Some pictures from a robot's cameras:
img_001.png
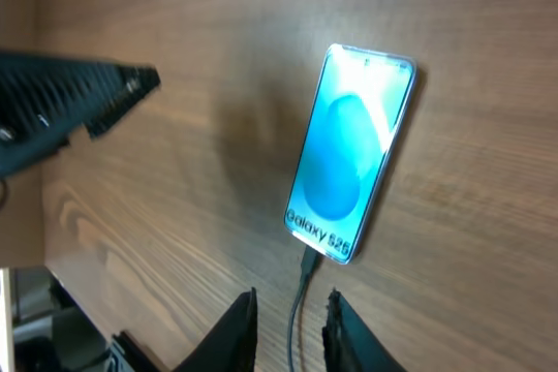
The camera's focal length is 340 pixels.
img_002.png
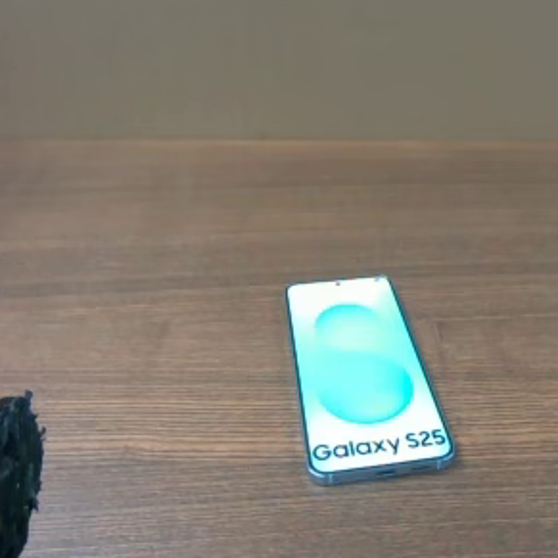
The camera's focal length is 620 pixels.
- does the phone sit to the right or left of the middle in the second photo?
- Right
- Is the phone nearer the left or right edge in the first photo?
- Right
